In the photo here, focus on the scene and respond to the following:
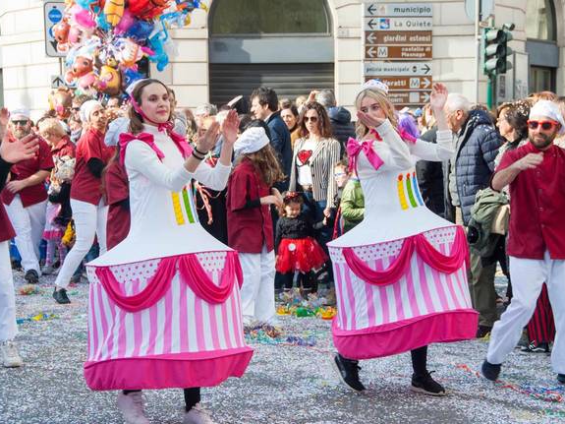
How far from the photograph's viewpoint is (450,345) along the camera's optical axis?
7.38 m

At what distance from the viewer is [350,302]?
589 centimetres

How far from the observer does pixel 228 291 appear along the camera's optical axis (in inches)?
197

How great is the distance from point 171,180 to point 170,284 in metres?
0.51

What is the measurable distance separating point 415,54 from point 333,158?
1112 cm

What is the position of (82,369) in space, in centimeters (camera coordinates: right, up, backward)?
(-134, -105, -661)

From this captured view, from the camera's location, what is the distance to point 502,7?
69.5 ft

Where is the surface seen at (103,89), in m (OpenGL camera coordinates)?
(-1.98, 1.36, -10.96)

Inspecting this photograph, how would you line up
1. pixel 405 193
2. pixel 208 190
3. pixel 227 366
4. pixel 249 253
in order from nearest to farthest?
pixel 227 366, pixel 405 193, pixel 249 253, pixel 208 190

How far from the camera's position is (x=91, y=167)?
905 cm

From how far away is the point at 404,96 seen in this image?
19.8 metres

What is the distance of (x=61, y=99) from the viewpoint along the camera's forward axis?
13325 mm

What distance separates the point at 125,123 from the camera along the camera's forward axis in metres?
7.34

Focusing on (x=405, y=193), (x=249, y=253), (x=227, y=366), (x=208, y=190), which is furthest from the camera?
(x=208, y=190)

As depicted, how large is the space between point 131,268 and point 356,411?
1.54 m

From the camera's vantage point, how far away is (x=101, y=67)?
10964 mm

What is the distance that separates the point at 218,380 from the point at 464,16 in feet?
54.9

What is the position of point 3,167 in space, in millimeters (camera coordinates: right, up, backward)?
(-1284, 203, -4550)

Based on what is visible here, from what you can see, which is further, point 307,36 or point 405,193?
point 307,36

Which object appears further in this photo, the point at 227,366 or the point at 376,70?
the point at 376,70

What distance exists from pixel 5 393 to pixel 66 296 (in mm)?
3402

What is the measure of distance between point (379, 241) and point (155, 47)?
20.9 feet

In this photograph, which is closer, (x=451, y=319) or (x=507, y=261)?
(x=451, y=319)
